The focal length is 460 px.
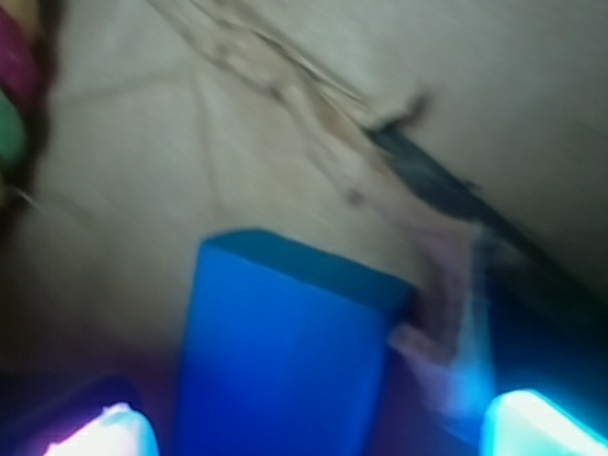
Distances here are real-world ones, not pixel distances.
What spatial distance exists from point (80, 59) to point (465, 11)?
0.236 feet

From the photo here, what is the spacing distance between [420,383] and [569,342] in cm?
2.7

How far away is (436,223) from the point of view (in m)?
0.078

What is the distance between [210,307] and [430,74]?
0.179 feet

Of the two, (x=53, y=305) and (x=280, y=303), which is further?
(x=53, y=305)

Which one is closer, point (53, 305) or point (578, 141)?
point (578, 141)

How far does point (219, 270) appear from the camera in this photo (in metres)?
0.077

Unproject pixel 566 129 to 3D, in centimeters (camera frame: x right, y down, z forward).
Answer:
(4.3, -1.6, 7.4)

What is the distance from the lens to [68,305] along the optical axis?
97 mm

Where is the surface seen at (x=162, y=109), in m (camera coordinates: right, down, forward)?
(-0.027, -0.023, 0.087)

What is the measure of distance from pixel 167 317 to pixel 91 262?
0.79 inches

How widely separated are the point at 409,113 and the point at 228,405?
2.35 inches

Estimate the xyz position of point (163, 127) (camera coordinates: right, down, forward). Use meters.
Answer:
(-0.027, -0.019, 0.087)

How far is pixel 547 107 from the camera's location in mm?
74

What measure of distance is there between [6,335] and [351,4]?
101 mm

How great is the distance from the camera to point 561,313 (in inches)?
3.07

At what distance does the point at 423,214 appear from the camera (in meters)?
0.079

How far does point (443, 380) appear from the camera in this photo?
0.078 m

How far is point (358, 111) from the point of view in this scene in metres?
0.079

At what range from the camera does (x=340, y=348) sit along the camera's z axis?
0.240 ft

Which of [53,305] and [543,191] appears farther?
[53,305]
